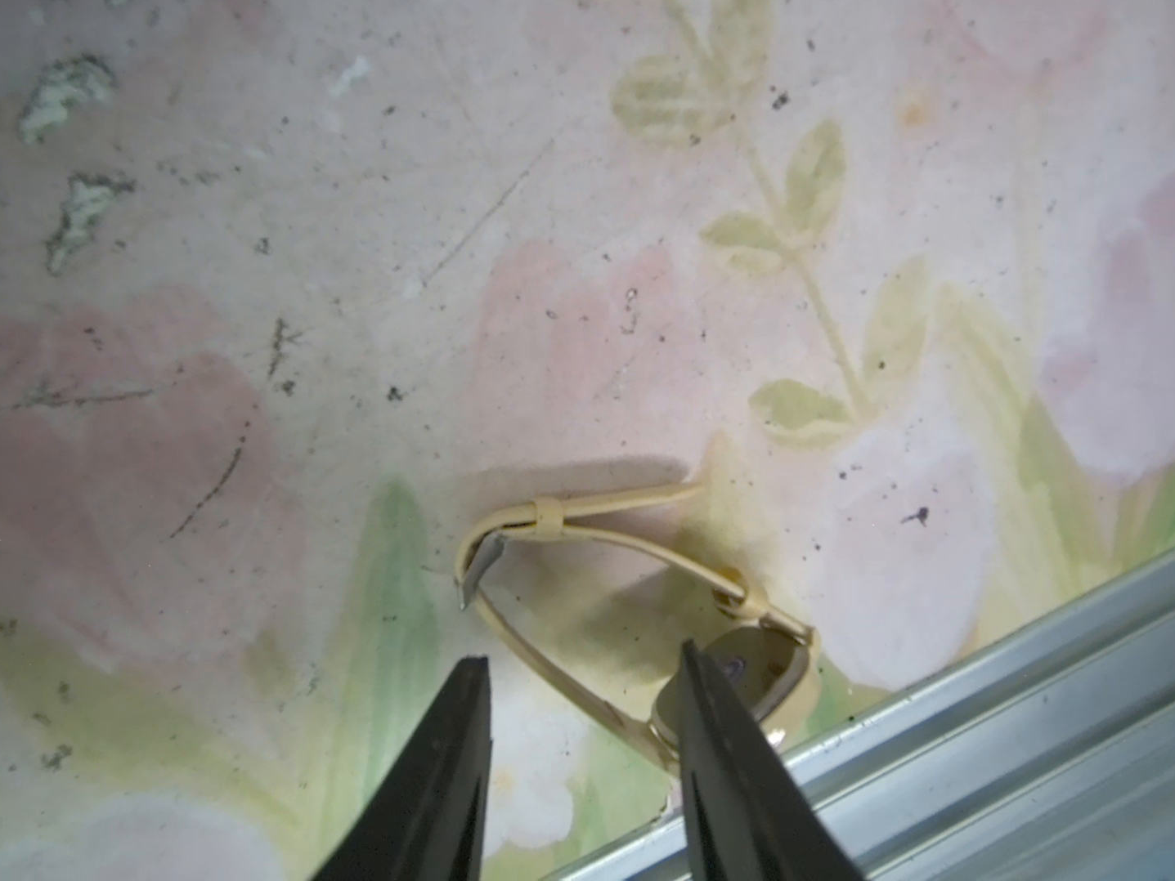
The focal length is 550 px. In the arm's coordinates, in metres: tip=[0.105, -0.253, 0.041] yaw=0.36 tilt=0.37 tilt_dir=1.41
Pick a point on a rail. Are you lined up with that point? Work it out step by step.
Rail: at (1087, 706)
Going straight down, the gripper lands at: (558, 589)
Offset right in the picture: about 0.157 m
Offset up in the picture: about -0.052 m
Picture right, in the arm's axes = (cos(yaw), sin(yaw)) = (cos(0.36), sin(0.36)) = (0.936, 0.352)
Picture up, in the arm's axes = (-sin(yaw), cos(yaw)) = (-0.352, 0.936)
Move = offset right * picture right + offset up * picture up = 0.157 * (0.936, 0.352) + (-0.052) * (-0.352, 0.936) = (0.165, 0.007) m
Target = tip + move = (0.105, -0.253) + (0.165, 0.007) = (0.270, -0.246) m
Distance to move = sqrt(0.165^2 + 0.007^2) = 0.165 m
Lined up (within 0.02 m)? 0.165 >= 0.02, so no
